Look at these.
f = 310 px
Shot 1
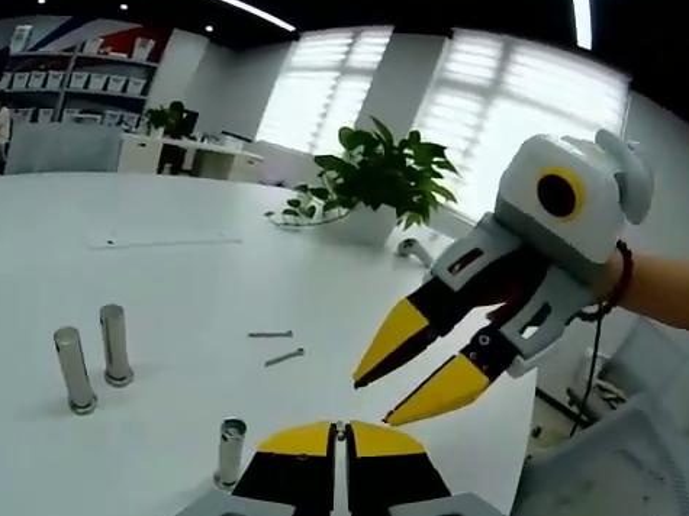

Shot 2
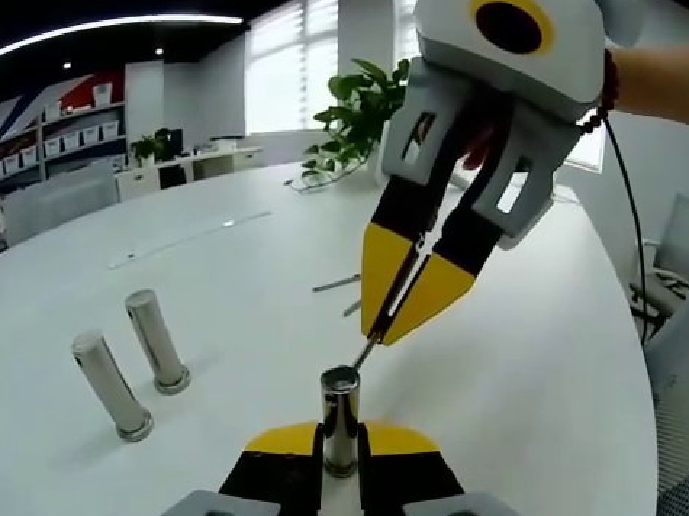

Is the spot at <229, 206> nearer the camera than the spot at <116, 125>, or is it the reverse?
The spot at <229, 206>
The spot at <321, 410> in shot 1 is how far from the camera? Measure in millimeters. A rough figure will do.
243 mm
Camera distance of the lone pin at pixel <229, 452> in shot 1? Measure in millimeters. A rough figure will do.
132 mm
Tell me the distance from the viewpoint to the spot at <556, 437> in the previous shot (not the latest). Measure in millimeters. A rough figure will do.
1426 mm
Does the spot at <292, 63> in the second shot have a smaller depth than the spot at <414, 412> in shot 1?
No
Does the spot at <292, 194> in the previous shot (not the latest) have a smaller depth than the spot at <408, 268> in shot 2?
No
